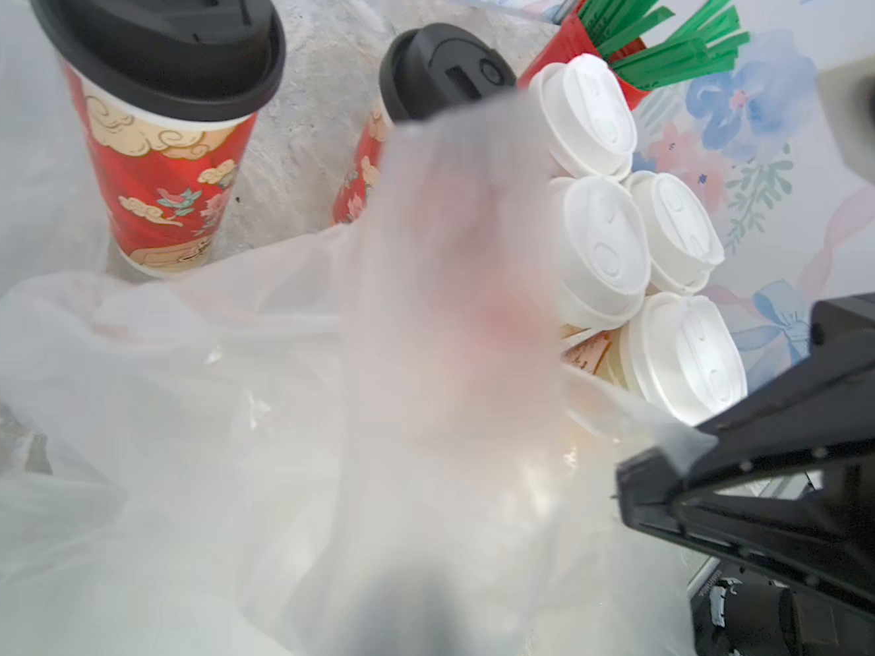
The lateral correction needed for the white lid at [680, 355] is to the right.
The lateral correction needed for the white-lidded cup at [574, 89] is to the right.
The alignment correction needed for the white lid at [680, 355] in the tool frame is 14.8 cm to the right and 3.2 cm down.
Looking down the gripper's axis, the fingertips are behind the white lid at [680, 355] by 15.1 cm.
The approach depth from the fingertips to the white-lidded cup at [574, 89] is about 25.9 cm.
